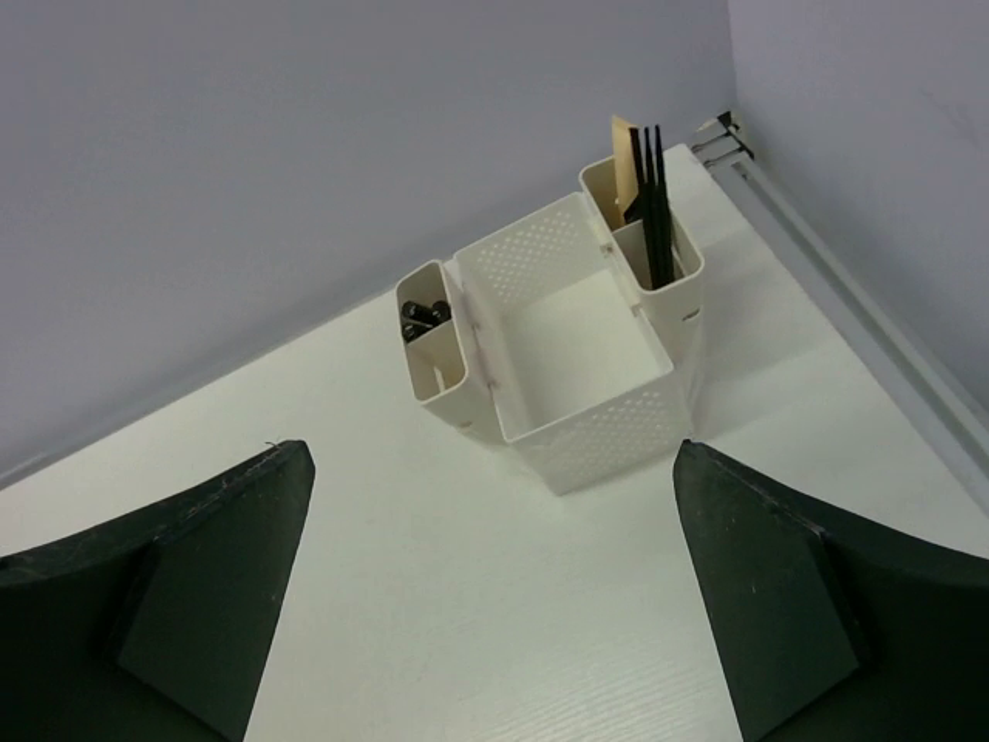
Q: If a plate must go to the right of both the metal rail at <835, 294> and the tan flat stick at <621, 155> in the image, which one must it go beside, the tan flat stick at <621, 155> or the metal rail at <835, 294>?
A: The metal rail
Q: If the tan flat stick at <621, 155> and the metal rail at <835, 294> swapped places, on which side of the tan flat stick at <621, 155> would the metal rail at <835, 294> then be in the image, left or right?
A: Left
